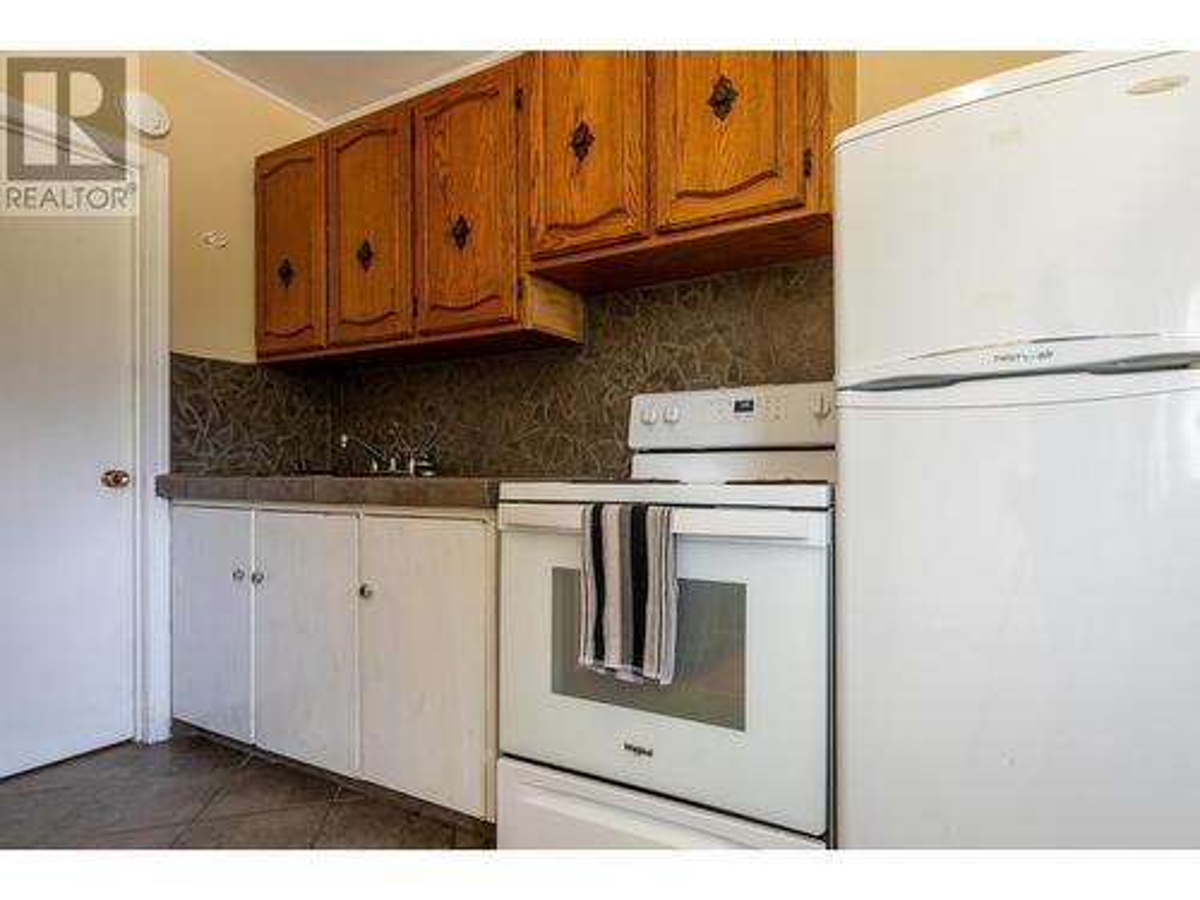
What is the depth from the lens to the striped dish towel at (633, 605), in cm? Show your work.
Opposite edges: (632, 503), (625, 681)
Physical size across the line of sight ~ 34.7 cm
Apparent size = sqrt((632 - 625)**2 + (681 - 503)**2) = 178 px
Focal length ~ 640 px
Depth = focal length * physical size / apparent size = 640 * 34.7 / 178 = 124.8 cm
